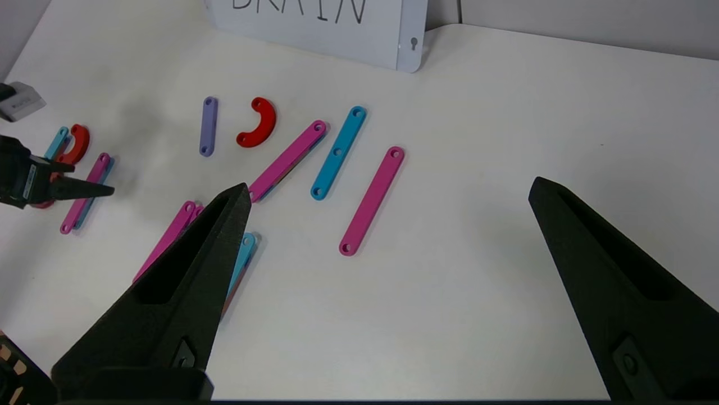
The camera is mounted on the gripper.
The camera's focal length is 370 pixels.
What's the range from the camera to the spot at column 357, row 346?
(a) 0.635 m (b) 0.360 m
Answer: b
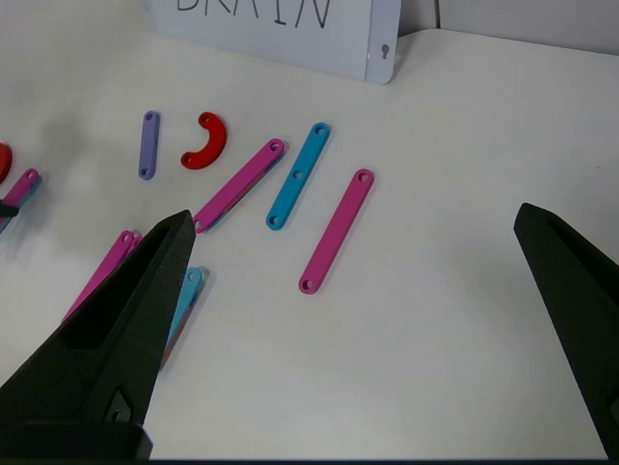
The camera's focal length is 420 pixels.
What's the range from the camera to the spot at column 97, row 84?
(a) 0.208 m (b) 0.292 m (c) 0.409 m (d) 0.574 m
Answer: d
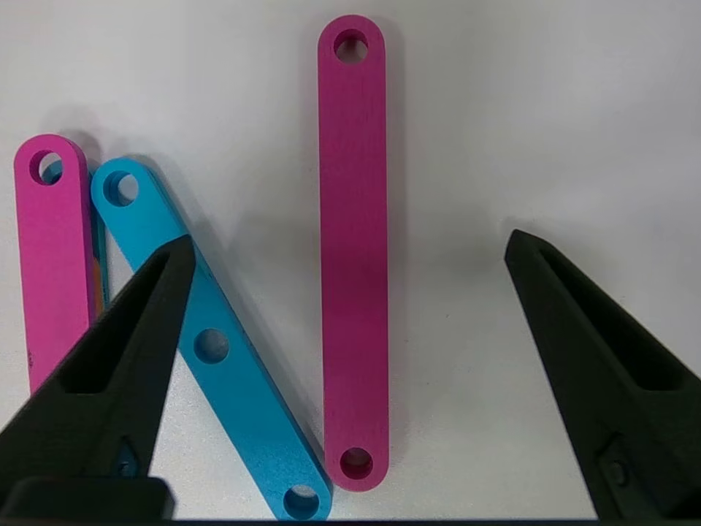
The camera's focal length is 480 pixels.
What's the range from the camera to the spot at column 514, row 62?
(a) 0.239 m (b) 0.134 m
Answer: b
